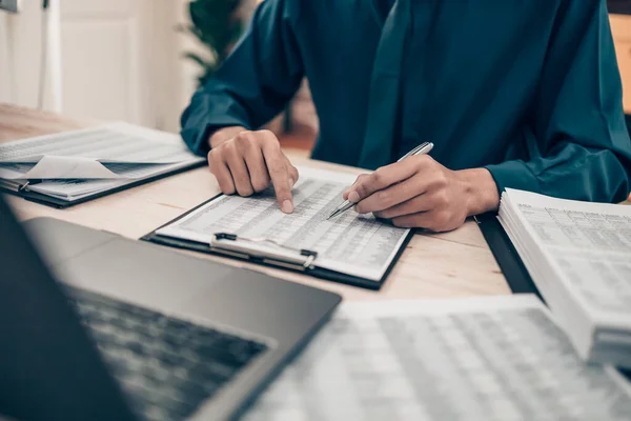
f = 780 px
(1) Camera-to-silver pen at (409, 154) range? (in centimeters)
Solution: 78.1
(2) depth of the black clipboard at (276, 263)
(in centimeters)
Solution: 65.0
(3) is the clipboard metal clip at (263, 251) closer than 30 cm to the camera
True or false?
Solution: false
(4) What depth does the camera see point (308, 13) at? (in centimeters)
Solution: 110.6
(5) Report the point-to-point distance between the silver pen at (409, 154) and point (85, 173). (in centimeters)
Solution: 32.8
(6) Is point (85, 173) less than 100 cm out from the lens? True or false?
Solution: true
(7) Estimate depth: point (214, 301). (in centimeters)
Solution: 56.9
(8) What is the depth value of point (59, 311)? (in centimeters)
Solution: 44.6
